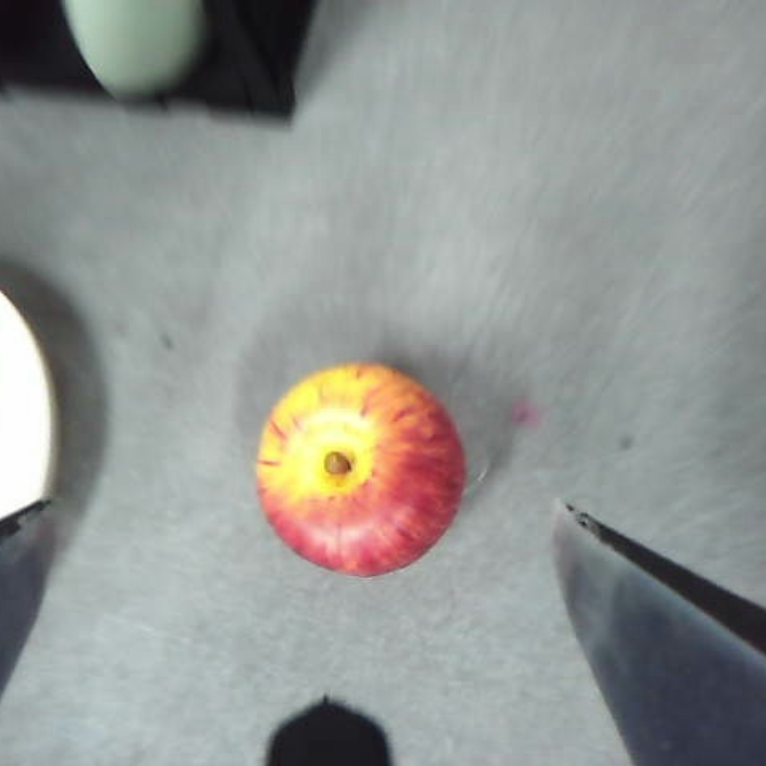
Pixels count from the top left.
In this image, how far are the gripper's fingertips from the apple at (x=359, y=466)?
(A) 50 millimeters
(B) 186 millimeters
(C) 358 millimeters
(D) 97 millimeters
D
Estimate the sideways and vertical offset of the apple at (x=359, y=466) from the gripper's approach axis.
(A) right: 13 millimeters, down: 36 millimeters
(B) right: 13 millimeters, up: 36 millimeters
A
